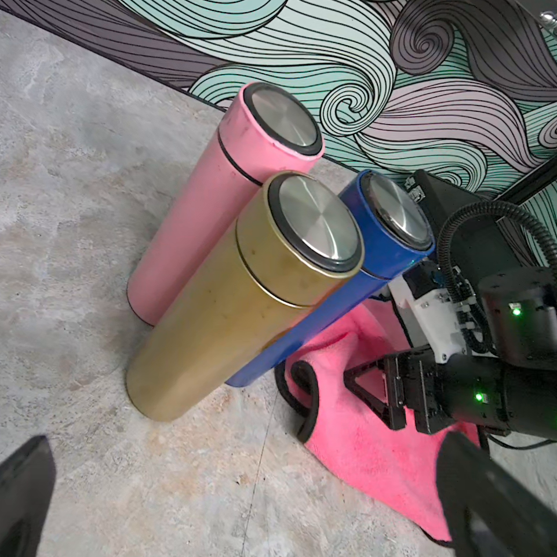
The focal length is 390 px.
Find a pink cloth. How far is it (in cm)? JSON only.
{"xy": [382, 461], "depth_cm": 39.5}
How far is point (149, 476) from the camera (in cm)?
29.4
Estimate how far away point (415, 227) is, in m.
0.24
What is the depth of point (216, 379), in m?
0.27
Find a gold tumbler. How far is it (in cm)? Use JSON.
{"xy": [289, 251], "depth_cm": 17.8}
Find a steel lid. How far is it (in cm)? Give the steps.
Pixel: (316, 224)
Endpoints: (274, 180), (357, 263)
Size in the image = sqrt((357 - 274)^2 + (263 - 180)^2) = 117 px
Actual size ≈ 5.6 cm
Depth = focal length * actual size / size in the image = 390 * 5.6 / 117 = 18.7 cm
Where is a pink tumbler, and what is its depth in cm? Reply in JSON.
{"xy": [266, 139], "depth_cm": 22.0}
